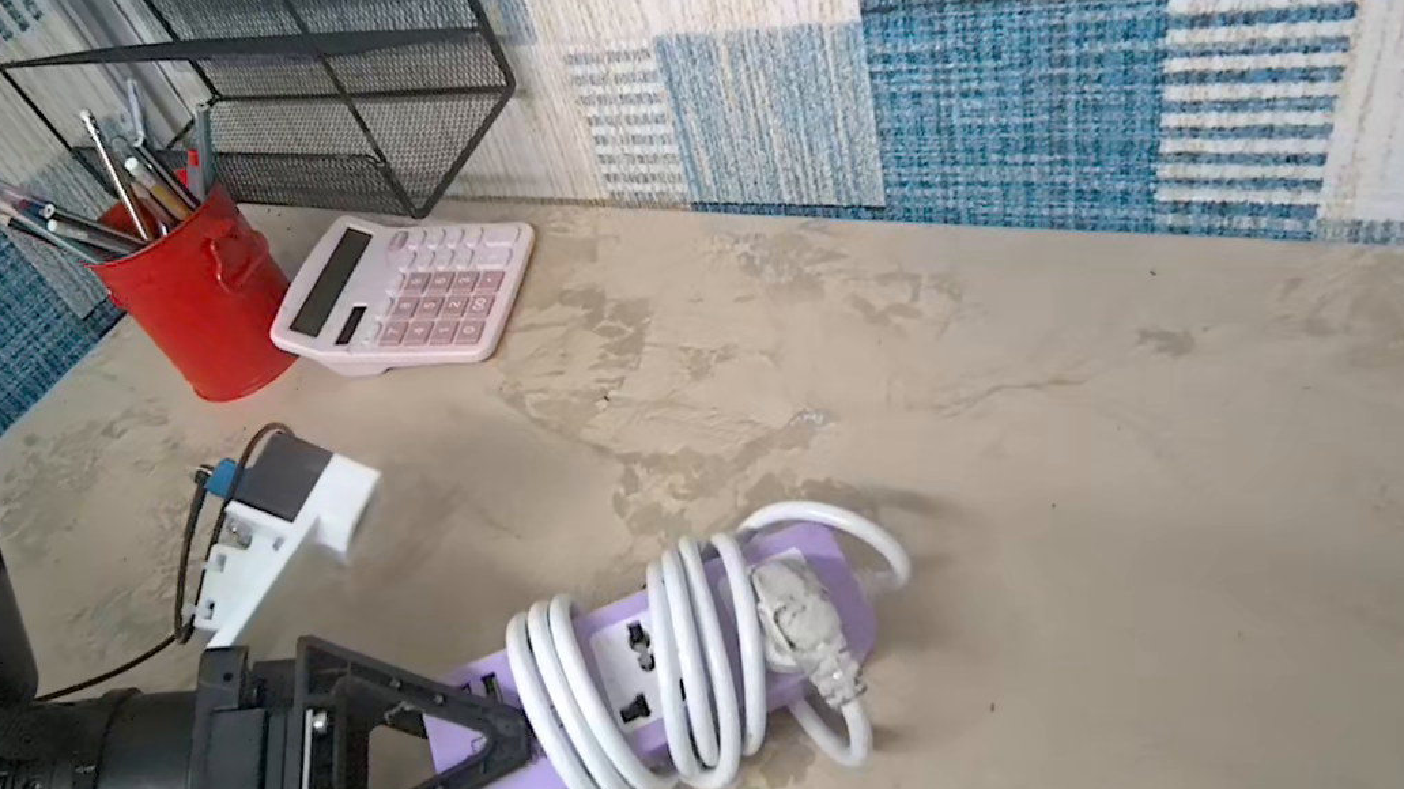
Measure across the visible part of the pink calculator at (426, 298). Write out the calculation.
Physical size: about 15.1 cm
Endpoints: (287, 293), (510, 302)
Apparent size = sqrt((510 - 287)^2 + (302 - 293)^2) = 223 px
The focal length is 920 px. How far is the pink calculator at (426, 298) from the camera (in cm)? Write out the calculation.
Depth = focal length * physical size / apparent size = 920 * 15.1 / 223 = 62.3 cm
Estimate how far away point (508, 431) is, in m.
0.51
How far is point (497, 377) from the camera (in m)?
0.55
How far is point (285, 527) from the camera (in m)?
0.33
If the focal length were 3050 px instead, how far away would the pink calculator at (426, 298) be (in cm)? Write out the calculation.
Depth = focal length * physical size / apparent size = 3050 * 15.1 / 223 = 206.5 cm
